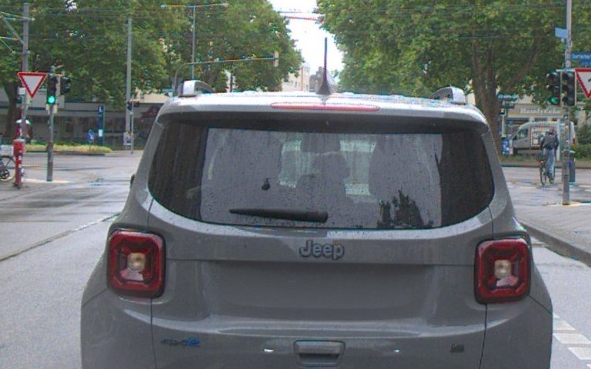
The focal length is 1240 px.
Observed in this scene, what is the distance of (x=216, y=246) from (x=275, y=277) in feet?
0.77

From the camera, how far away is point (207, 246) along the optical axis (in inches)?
171

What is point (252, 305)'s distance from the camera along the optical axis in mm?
4184

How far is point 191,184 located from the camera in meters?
4.40

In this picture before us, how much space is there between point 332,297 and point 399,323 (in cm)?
25

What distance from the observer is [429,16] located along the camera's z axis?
70.4 m

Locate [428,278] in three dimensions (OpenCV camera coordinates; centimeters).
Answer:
(46, 31, 431)

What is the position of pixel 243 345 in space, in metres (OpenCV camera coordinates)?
(-0.17, 0.52, 4.30)

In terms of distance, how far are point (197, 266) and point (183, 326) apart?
0.20m

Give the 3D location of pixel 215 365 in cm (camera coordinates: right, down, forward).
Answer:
(-27, 59, 434)

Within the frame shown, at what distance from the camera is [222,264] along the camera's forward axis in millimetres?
4360

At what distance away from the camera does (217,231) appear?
435 cm

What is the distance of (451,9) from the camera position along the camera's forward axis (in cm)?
7207

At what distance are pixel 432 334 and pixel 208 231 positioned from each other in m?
0.85

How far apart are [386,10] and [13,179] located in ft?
128

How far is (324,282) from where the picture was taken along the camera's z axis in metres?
4.37

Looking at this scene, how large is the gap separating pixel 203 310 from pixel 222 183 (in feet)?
1.40

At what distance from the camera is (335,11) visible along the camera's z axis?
246 ft
